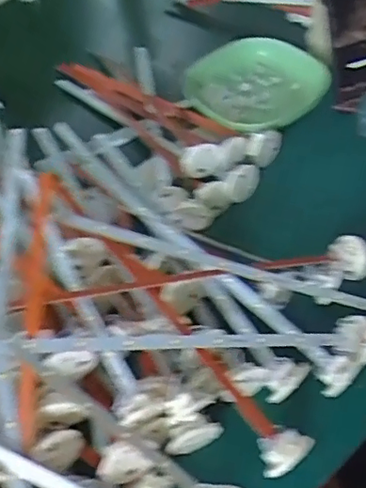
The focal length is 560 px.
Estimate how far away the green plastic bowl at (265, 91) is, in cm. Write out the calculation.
Edge pixels: (182, 82), (331, 82)
Physical span ≈ 16.6 cm
Span in pixels = 331 - 182 = 149 px
Distance from the camera = focal length * physical span / span in pixels = 560 * 16.6 / 149 = 62.4 cm
